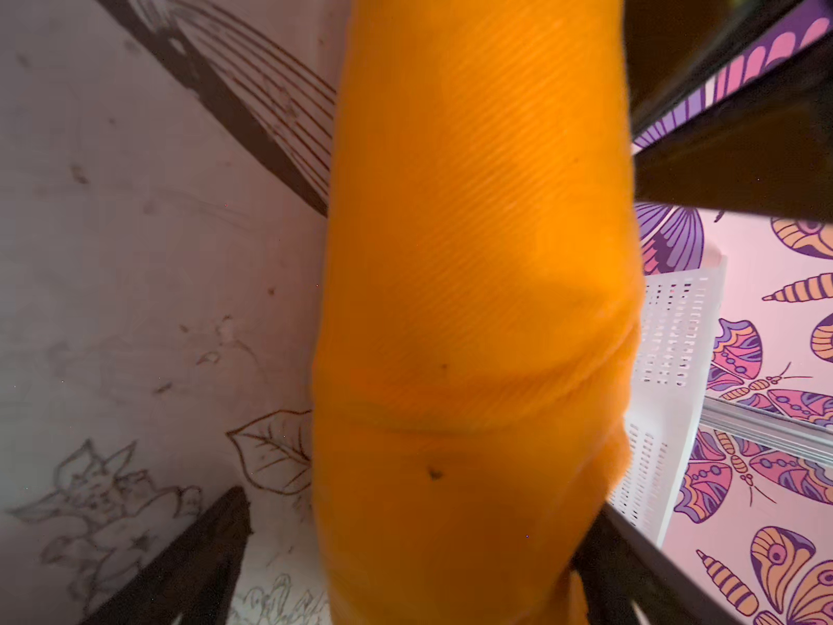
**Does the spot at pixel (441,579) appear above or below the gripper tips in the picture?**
below

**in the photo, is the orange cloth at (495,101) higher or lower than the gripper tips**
higher

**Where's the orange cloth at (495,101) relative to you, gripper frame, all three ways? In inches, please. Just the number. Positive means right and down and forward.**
(+0.5, -3.6, -0.1)

